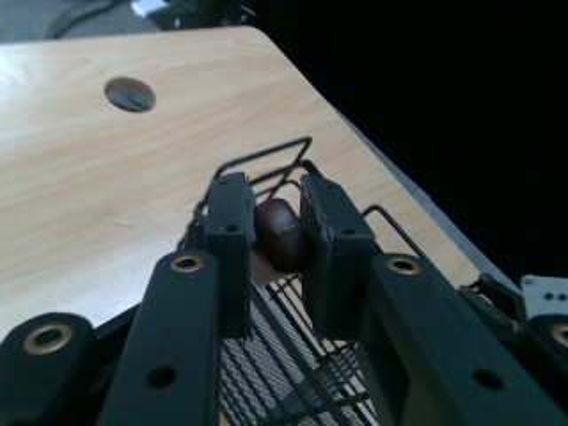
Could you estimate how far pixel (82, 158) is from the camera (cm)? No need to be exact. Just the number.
30
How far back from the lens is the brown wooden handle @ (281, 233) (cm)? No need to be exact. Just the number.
10
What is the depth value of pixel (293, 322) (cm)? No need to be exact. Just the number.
29
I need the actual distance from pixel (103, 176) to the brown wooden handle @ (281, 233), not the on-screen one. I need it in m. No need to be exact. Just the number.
0.26
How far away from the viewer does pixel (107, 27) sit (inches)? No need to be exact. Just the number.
54
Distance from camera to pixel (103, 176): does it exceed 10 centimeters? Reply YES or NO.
YES.
